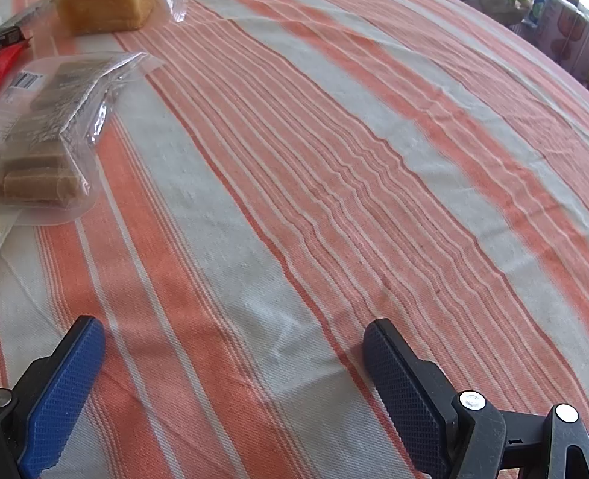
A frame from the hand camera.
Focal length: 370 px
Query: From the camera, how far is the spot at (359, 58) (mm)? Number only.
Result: 228
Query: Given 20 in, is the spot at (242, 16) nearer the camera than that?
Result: Yes.
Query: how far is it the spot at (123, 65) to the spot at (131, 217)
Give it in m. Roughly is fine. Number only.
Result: 0.09
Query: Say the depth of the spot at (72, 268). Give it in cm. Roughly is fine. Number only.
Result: 12
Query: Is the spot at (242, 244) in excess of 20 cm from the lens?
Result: No.
